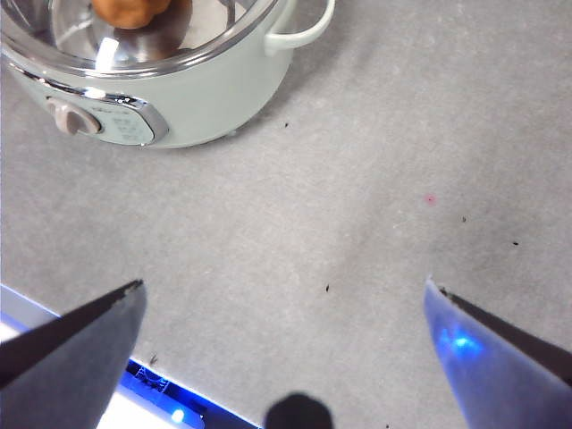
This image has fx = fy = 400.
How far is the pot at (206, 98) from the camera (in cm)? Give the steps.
Physical size: about 21.3 cm
Edge pixels: (13, 74), (285, 74)
Size in the image = 285 - 13 = 272 px
Depth = focal length * physical size / size in the image = 400 * 21.3 / 272 = 31.3 cm
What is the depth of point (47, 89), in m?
0.285
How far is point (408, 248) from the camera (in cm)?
38.9
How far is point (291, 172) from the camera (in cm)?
40.0
